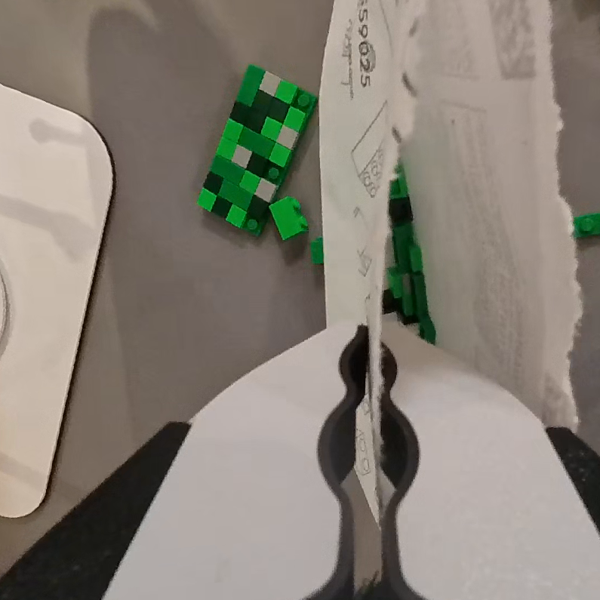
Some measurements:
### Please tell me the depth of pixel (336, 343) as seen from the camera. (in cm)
11.6

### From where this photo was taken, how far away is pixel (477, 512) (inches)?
3.0

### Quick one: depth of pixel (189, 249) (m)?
0.302

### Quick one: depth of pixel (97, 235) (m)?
0.315

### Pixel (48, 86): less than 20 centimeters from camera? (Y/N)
N

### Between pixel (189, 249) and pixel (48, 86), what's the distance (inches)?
4.1

